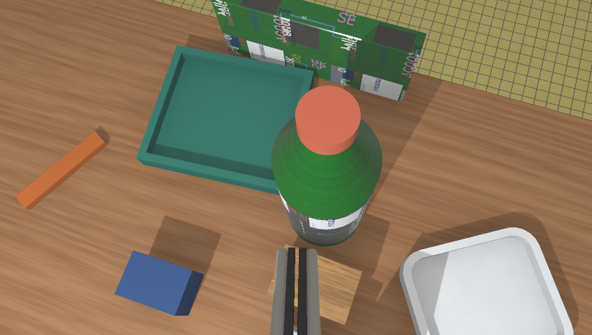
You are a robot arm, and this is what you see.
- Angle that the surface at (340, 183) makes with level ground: 64 deg
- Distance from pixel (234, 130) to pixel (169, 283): 15cm
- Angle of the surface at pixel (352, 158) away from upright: 26 deg
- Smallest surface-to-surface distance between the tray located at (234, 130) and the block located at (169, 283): 8cm
